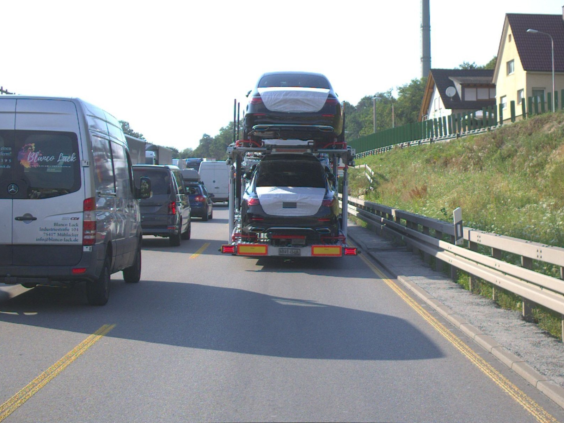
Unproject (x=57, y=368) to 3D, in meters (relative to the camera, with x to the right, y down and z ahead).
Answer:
(-1.91, 1.33, 10.31)

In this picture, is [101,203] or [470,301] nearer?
[101,203]

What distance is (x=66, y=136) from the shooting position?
14.2 metres

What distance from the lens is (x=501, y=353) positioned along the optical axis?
11200 millimetres

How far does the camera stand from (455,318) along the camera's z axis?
14.3m

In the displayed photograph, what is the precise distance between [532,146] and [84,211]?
45.7m

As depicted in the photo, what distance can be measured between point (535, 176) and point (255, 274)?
2713 centimetres

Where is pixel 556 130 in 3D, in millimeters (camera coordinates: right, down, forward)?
(12946, -3795, 56881)

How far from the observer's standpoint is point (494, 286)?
17.4 metres

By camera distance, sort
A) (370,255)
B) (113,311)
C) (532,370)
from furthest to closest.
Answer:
(370,255)
(113,311)
(532,370)

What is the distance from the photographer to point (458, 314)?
1450cm

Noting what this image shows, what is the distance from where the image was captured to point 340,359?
36.3 ft

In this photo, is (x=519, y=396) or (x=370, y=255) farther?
(x=370, y=255)

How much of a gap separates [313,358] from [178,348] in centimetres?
139

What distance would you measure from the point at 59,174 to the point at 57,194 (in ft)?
0.78

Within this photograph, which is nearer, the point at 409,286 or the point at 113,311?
the point at 113,311

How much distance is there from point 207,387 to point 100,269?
4.97m

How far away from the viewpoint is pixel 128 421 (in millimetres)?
8072

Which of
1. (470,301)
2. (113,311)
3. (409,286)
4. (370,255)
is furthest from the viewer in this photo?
(370,255)

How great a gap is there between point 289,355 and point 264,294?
6370 mm

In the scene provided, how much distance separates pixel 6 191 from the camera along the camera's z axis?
14.0 metres

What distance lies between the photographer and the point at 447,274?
20.9 meters

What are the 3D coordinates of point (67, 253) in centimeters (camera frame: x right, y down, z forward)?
(-250, 49, 1408)
